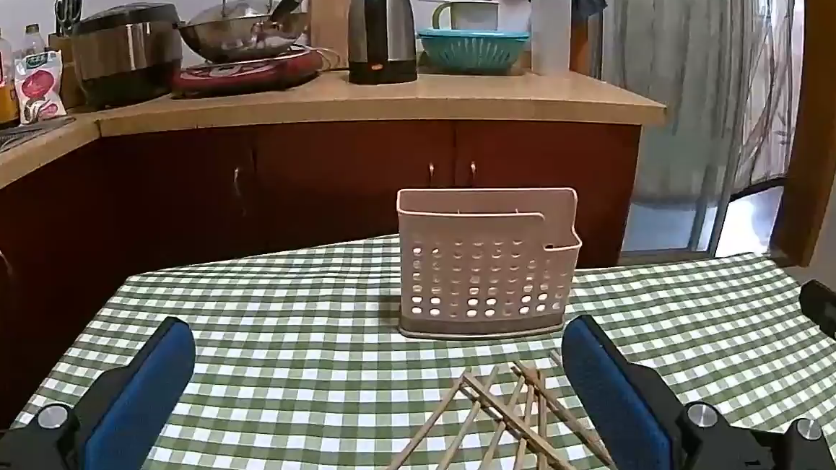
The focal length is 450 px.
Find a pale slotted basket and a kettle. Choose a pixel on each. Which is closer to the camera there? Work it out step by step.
Pale slotted basket: at (486, 257), depth ≈ 41.1 cm
Kettle: at (381, 29), depth ≈ 84.7 cm
Compare the depths: 41.1 < 84.7
Closer: pale slotted basket
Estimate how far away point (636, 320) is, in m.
0.445
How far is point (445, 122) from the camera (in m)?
0.756
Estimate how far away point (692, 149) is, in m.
1.528
